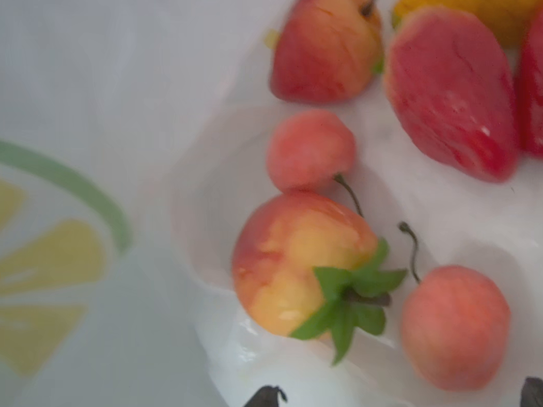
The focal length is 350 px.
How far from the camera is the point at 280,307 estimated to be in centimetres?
13.9

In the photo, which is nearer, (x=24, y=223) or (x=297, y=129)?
(x=297, y=129)

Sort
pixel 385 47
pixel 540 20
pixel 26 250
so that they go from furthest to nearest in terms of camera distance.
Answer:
pixel 26 250 → pixel 385 47 → pixel 540 20

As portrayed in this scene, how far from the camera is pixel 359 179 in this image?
0.172 metres

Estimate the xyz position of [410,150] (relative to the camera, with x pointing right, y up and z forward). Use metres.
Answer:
(0.071, 0.025, 0.165)

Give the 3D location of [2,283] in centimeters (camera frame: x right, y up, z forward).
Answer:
(-16.1, -4.6, 26.8)

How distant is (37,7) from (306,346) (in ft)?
1.256

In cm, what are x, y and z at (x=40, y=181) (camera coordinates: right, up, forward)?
(-15.4, 1.5, 29.1)

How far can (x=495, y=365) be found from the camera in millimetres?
109

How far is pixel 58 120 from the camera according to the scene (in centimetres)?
31.2

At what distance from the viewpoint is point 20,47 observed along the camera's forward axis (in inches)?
14.46

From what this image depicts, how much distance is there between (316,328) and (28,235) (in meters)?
0.221

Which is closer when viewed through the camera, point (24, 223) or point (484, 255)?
point (484, 255)

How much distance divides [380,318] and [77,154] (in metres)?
0.241

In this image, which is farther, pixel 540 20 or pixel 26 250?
pixel 26 250

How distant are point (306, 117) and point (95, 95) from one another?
0.197 meters

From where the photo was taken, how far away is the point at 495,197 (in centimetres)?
13.7

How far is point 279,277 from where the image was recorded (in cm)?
14.2

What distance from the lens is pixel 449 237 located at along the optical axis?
0.465 feet

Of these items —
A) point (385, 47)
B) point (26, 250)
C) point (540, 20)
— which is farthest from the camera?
point (26, 250)

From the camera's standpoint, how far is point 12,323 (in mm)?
250

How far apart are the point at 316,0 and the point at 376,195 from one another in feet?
0.323

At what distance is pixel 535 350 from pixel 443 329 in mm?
40
